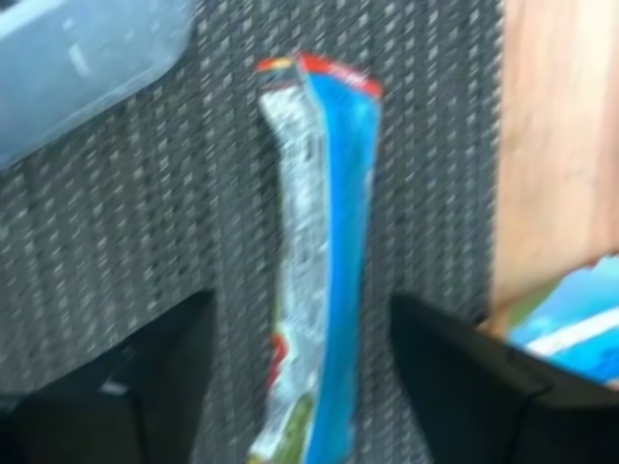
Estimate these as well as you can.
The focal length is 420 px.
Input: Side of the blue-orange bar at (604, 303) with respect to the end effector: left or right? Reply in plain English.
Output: Right, no doubt.
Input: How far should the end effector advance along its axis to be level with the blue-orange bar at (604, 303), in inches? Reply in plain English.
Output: Looks like 0.6 in.
